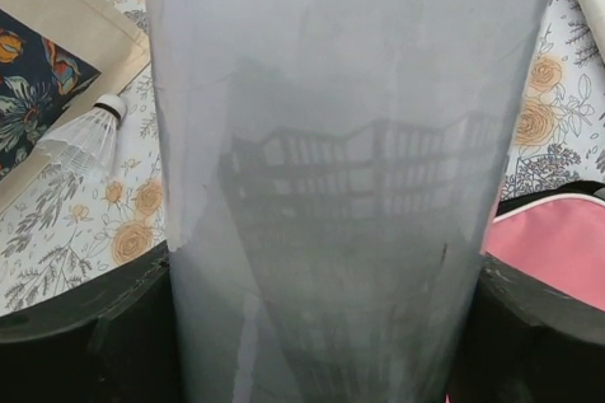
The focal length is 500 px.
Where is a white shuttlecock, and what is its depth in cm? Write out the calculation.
Position in the image: (79, 148)
Edge pixels: (77, 119), (111, 169)
Span in the image = √((111 − 77)² + (169 − 119)²) = 60 px
True span ≈ 5.1 cm
Distance from the camera = focal length × true span / span in the image = 500 × 5.1 / 60 = 42.5 cm
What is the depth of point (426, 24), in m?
0.060
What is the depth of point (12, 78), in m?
0.380
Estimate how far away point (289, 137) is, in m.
0.065
